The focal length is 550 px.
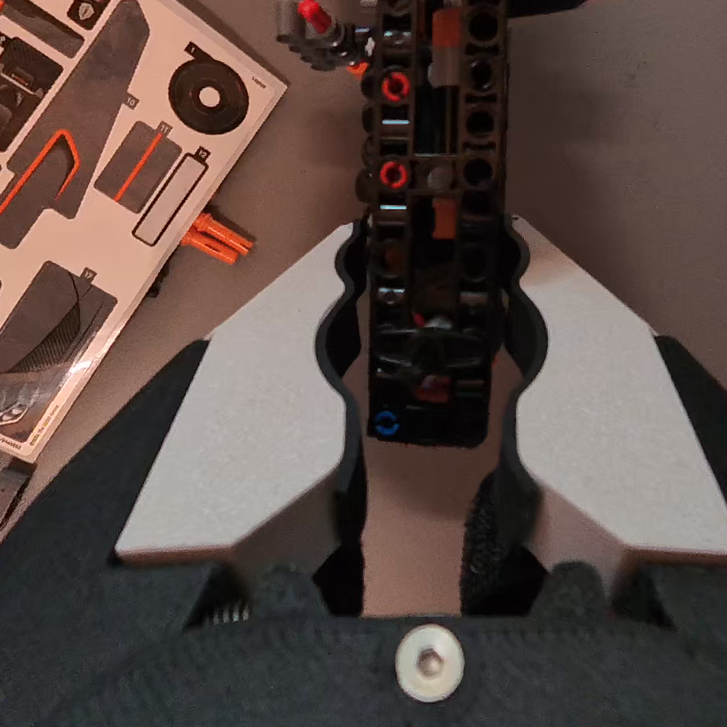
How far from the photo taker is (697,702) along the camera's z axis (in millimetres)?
48

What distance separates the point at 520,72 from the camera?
0.18m

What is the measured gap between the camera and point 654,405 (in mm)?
77

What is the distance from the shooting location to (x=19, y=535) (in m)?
0.07

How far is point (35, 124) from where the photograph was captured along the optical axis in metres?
0.17

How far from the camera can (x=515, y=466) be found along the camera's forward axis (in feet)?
0.24

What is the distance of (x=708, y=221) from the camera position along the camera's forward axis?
0.660ft

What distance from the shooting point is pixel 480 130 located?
0.09 m

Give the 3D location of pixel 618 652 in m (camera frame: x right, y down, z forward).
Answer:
(0.024, 0.025, 0.052)

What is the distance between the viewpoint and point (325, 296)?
0.10 m

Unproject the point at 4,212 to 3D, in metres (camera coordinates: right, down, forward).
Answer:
(-0.108, -0.050, 0.180)

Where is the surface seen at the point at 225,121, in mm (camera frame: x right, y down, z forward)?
(-43, -81, 177)
